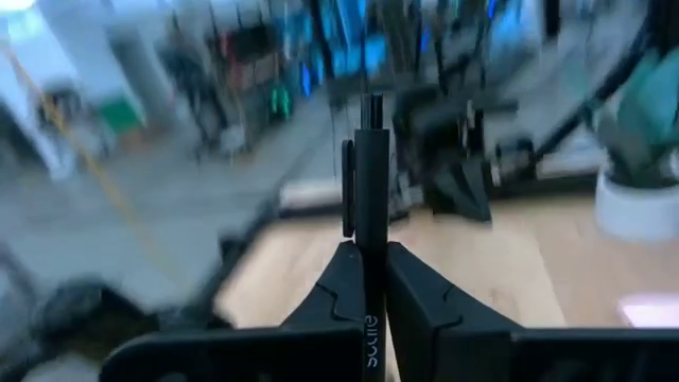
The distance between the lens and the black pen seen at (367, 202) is 9.7cm.
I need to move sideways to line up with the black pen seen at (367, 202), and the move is 0.3cm to the left.
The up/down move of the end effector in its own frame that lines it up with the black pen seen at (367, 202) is 2.0cm up.
